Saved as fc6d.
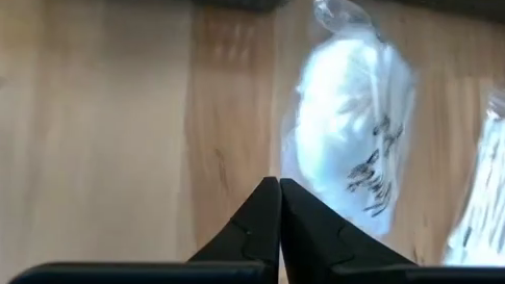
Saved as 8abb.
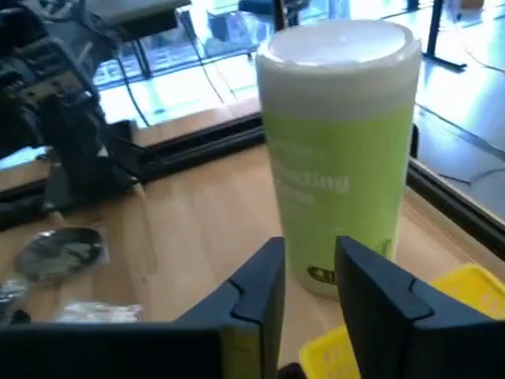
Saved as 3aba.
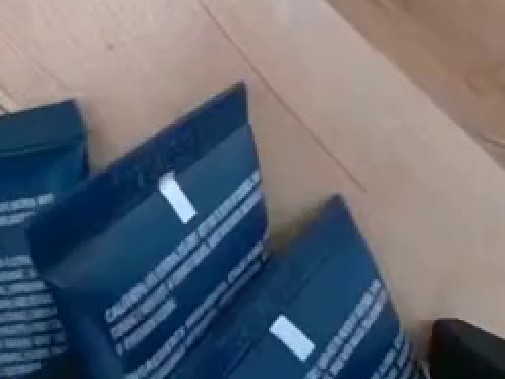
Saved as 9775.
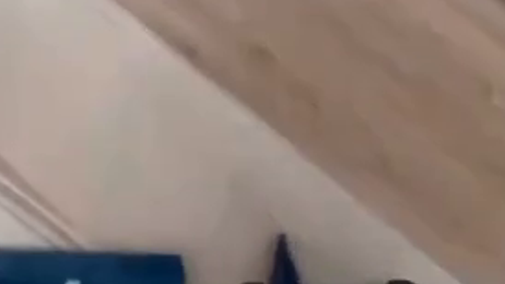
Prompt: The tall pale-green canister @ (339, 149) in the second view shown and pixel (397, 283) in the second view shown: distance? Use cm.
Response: 13.9 centimeters

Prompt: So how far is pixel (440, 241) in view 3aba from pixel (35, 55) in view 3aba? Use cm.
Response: 7.0 centimeters

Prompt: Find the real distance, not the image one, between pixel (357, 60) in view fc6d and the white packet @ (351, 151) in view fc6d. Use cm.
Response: 4.2 centimeters

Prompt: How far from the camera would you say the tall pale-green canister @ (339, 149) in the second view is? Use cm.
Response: 20.1 centimeters

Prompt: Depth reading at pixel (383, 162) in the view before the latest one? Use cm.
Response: 10.1 centimeters

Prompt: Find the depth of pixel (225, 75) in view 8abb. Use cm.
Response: 307.5 centimeters

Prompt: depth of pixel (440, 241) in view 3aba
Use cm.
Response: 10.4 centimeters

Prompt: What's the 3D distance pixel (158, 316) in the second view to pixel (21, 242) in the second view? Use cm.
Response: 23.9 centimeters

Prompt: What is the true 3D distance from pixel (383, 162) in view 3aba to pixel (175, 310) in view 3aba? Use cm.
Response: 4.0 centimeters

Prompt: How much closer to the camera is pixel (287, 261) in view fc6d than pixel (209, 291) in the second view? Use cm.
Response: 25.1 centimeters

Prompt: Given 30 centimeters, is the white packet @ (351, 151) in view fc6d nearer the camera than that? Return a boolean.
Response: true

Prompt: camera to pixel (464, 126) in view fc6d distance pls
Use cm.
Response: 18.6 centimeters

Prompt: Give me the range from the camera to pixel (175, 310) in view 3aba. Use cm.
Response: 8.1 centimeters

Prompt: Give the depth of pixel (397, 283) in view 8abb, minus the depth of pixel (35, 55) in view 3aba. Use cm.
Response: -3.4 centimeters

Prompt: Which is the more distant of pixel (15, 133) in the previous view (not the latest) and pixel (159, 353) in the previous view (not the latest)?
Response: pixel (15, 133) in the previous view (not the latest)

